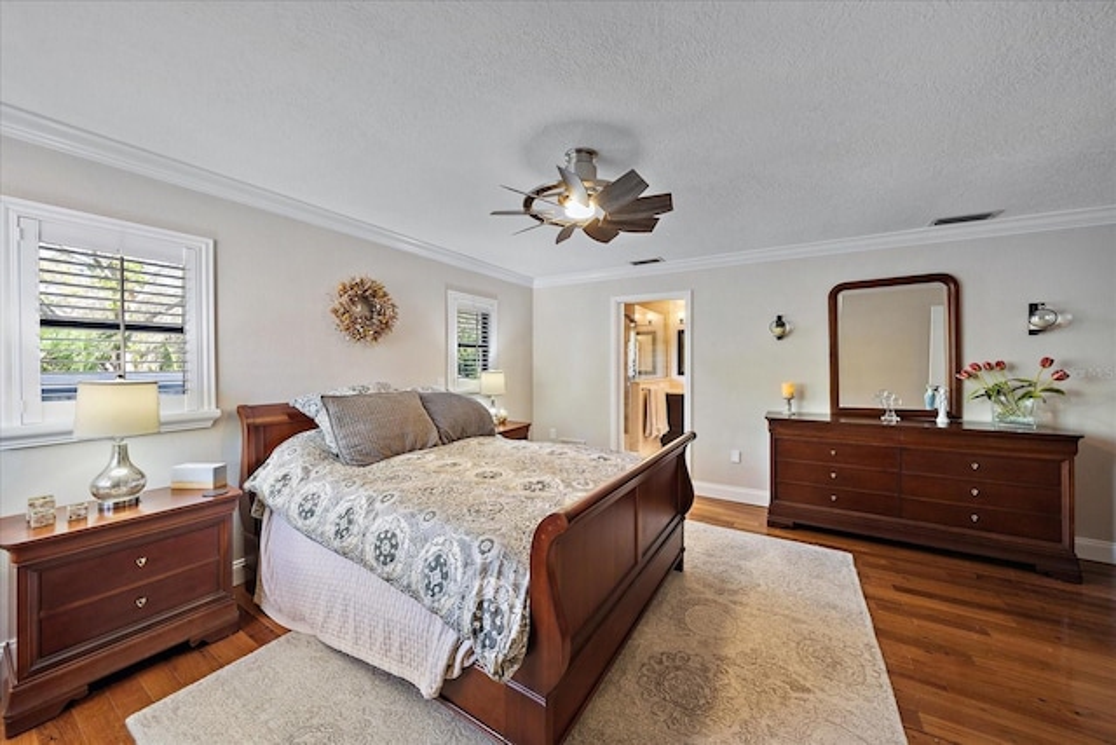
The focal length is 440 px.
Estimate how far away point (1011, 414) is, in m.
3.305
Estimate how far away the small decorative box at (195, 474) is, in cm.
234.0
